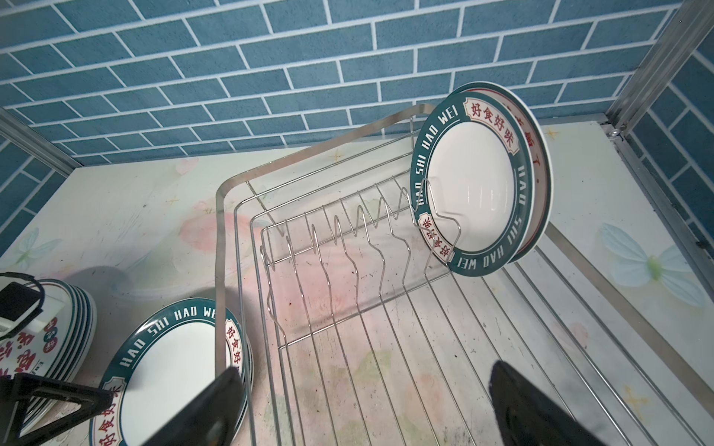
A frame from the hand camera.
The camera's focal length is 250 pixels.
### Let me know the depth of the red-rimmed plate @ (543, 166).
0.196m

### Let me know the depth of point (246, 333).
0.335m

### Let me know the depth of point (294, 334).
0.325m

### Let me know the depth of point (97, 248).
0.455m

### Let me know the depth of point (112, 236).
0.465m

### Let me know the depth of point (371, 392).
0.281m

